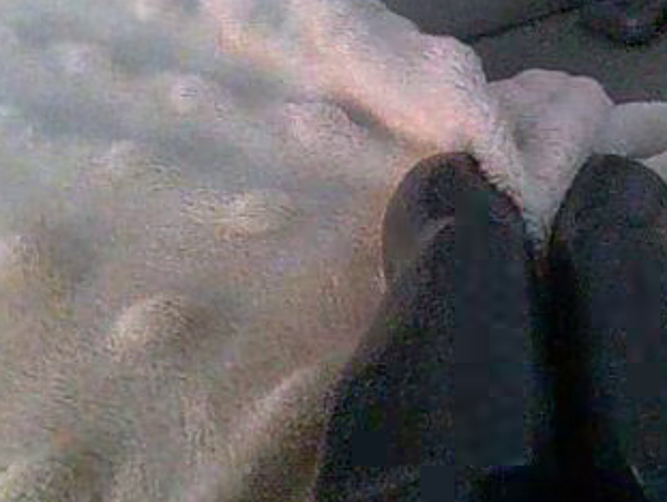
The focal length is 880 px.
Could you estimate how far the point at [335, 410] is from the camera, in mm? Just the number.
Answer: 67
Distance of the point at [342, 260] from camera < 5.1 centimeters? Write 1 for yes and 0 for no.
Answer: 0
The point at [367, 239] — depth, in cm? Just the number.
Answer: 10.4
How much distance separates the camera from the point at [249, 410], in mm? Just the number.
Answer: 88
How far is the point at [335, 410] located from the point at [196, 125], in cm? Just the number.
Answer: 6.4
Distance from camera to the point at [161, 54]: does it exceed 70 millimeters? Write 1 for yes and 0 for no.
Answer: 1
